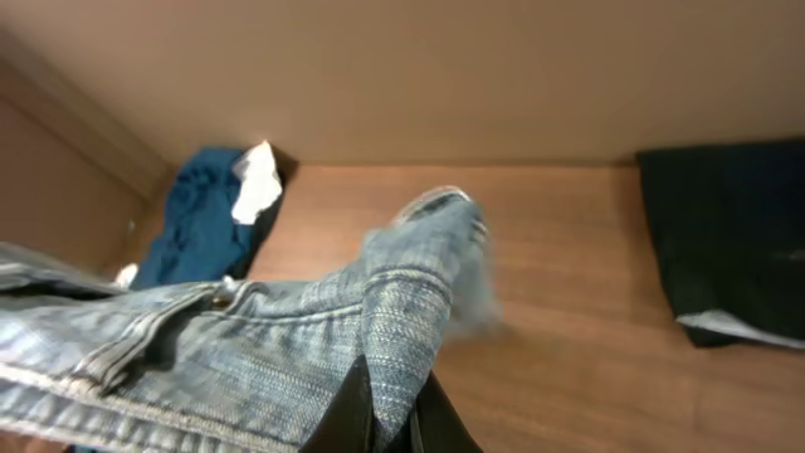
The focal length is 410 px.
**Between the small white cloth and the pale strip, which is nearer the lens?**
the pale strip

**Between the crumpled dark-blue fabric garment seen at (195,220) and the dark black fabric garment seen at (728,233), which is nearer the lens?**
the dark black fabric garment

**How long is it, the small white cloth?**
I'd guess 151 mm.

